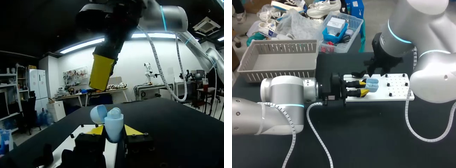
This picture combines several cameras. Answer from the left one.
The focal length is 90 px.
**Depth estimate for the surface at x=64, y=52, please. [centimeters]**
313.0 cm

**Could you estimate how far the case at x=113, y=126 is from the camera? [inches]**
3.8 in

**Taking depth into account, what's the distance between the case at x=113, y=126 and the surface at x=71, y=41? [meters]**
3.735 m

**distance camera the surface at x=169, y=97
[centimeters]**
233.0 cm

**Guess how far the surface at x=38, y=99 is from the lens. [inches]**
92.5 in

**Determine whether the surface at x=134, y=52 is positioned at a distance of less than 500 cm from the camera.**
Yes

